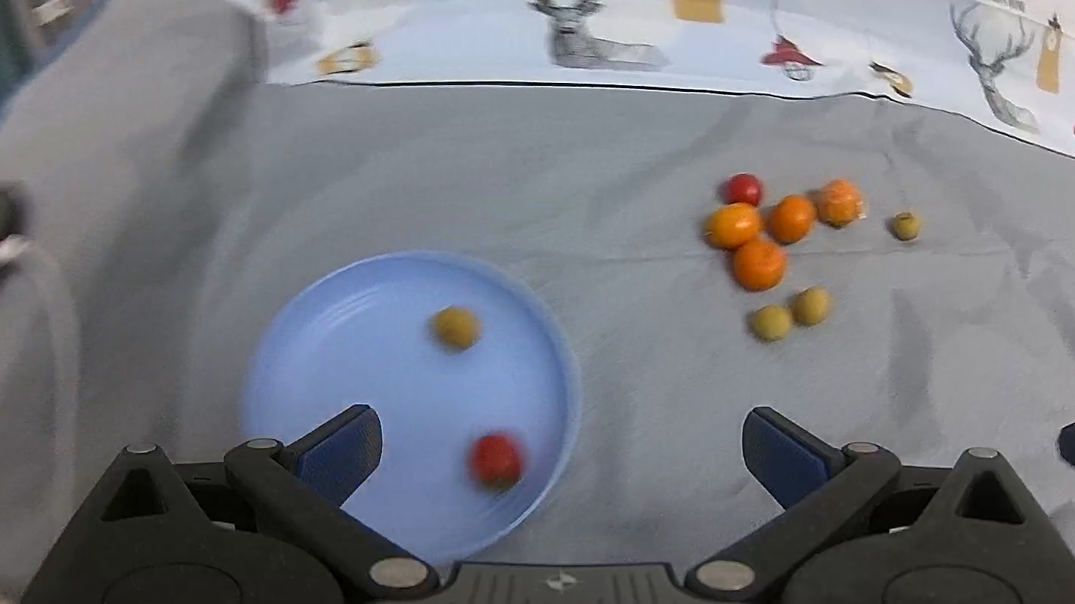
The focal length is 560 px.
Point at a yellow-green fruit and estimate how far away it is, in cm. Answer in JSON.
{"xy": [455, 327], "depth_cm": 32.6}
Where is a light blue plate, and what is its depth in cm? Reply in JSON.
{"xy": [313, 346], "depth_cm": 31.6}
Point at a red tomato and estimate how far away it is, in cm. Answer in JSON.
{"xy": [496, 458], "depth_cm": 27.7}
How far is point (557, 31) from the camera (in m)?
0.541
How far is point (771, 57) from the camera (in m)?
0.545
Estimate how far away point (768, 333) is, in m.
0.352
